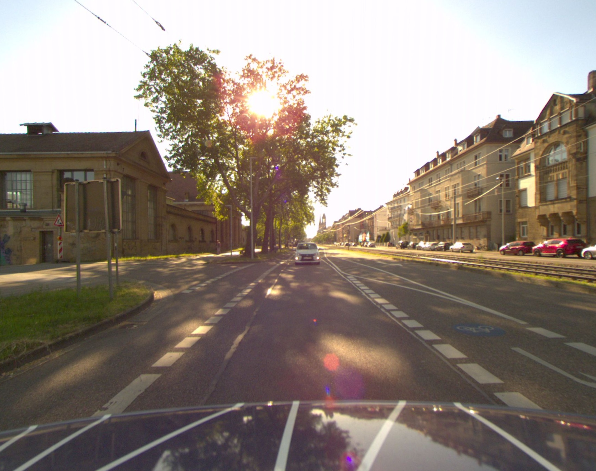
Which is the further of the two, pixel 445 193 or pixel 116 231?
pixel 445 193

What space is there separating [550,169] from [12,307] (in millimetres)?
42171

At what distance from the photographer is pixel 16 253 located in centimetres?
1924

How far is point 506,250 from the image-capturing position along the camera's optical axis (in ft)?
111

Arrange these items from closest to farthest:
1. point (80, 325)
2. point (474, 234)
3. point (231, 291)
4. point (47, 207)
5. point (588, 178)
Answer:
point (80, 325)
point (231, 291)
point (47, 207)
point (588, 178)
point (474, 234)

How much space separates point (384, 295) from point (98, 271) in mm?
13190

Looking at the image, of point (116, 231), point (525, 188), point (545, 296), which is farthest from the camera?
point (525, 188)

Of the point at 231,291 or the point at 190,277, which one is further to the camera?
the point at 190,277

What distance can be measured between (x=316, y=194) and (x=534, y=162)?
24.9 metres

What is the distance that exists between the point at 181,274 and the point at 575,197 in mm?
34961

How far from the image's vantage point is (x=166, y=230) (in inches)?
1283

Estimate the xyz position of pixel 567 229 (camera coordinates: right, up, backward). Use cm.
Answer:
(2666, 59, -3116)

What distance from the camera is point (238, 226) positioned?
6989 centimetres

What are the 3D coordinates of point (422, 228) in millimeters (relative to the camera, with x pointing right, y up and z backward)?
(27392, 1536, -69241)

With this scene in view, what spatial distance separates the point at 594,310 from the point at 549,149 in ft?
113

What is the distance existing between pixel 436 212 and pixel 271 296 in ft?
197

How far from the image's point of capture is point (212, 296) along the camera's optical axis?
9463 mm

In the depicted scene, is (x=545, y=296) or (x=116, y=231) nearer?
(x=116, y=231)

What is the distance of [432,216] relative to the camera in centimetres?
6487

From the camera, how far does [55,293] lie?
9208 mm

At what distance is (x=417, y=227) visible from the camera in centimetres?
7013

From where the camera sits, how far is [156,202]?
103 ft

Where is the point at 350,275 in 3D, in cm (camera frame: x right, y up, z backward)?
(231, -178, -1371)
